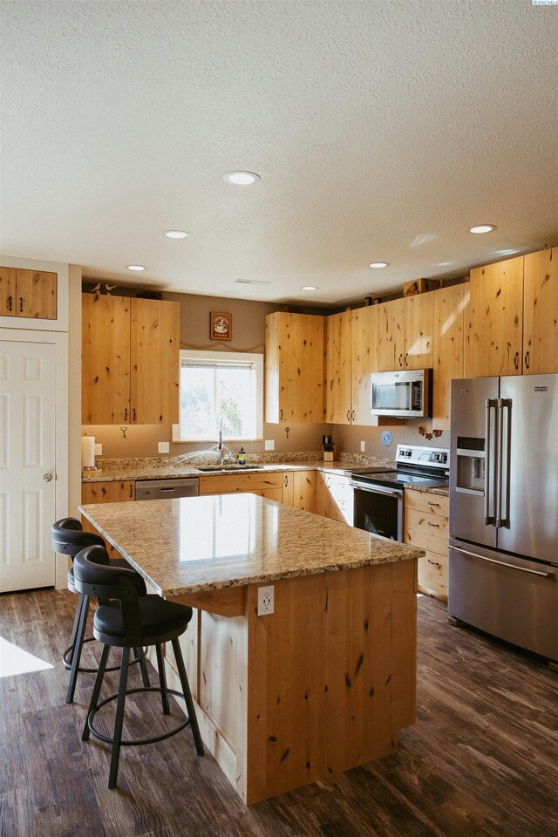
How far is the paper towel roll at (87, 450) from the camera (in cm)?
495.3
